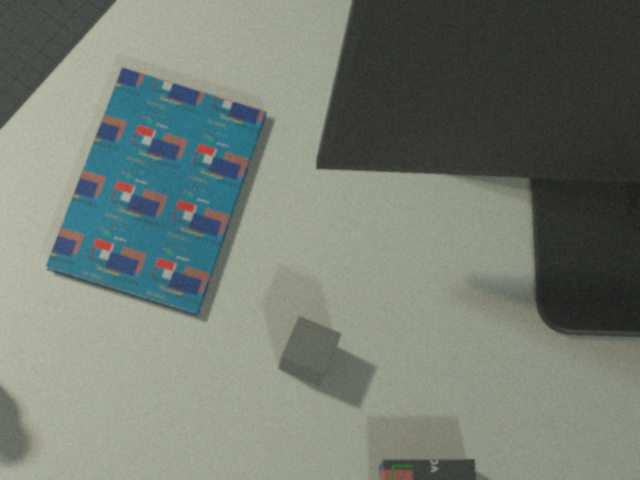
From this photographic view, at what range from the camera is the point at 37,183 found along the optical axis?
1.238 metres

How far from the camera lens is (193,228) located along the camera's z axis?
1226 mm

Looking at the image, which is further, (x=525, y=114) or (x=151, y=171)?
(x=151, y=171)

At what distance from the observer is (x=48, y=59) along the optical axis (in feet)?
6.630

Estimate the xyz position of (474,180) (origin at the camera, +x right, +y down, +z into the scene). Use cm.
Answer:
(12.9, -5.0, 127.4)

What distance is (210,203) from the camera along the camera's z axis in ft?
4.050

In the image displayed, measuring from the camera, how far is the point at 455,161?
3.626 ft

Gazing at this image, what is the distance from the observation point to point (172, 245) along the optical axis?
121.9cm

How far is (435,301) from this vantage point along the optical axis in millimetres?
1235

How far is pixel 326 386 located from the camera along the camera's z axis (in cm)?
120.2

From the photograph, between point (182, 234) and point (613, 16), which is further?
point (182, 234)

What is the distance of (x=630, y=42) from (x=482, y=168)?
21.1cm

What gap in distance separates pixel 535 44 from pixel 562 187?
1.150ft

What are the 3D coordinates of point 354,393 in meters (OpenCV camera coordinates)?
(0.027, 0.121, 1.202)

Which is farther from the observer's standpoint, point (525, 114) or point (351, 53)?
point (525, 114)

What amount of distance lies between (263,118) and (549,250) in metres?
0.259

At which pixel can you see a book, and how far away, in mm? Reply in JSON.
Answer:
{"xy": [157, 192], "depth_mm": 1233}

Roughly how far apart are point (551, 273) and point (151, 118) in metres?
0.351
